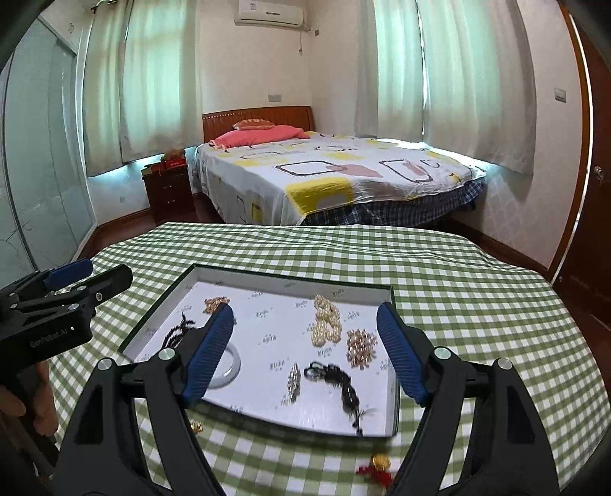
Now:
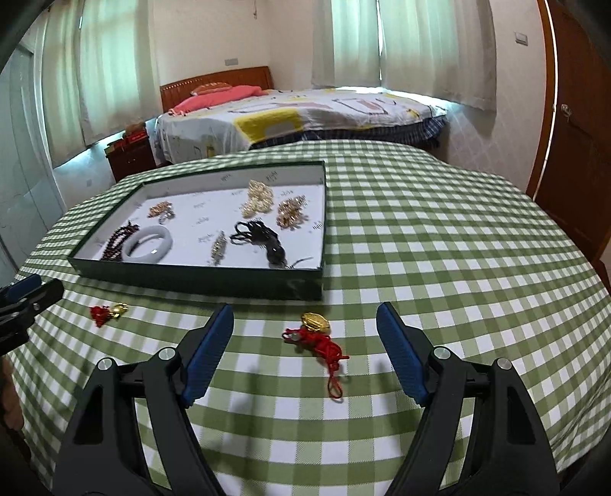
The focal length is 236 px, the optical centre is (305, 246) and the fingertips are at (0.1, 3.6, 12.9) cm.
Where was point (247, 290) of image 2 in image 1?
[328, 437]
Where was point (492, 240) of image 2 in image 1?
[515, 356]
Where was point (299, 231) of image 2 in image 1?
[368, 370]
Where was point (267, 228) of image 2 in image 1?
[342, 373]
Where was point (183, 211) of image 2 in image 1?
[244, 317]
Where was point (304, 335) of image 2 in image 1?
[373, 474]
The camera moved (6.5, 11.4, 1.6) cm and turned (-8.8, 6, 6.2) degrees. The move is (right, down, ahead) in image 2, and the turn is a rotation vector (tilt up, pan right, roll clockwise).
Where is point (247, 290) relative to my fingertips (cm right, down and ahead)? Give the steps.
Match in image 1: (328, 437)
Lens distortion: too large to triangulate
Estimated depth ≈ 17.5 cm
Right of the camera ≈ -4.5 cm
Down from the camera ≈ 3.4 cm
Offset = (right, down, depth) - fingertips = (-4.5, 3.4, 17.5) - (0.1, 3.6, 12.9) = (-4.6, -0.2, 4.6) cm
Would the fingertips close on that exact spot? no
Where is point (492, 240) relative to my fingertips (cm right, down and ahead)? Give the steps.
Match in image 1: (515, 356)
Lens distortion: too large to triangulate
Estimated depth ≈ 21.5 cm
Right of the camera ≈ 22.2 cm
Down from the camera ≈ -0.6 cm
Offset = (right, down, depth) - fingertips = (22.2, -0.6, 21.5) - (0.1, 3.6, 12.9) = (22.1, -4.2, 8.6) cm
Would the fingertips close on that exact spot? no
